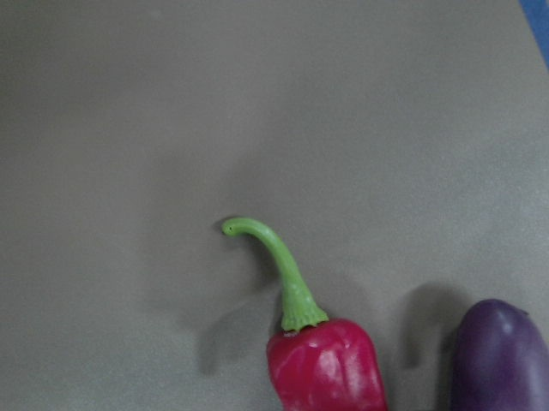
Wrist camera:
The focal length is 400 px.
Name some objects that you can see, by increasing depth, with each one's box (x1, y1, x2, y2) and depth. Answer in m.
- red pepper: [222, 217, 388, 411], 0.139 m
- purple eggplant: [450, 299, 549, 411], 0.139 m

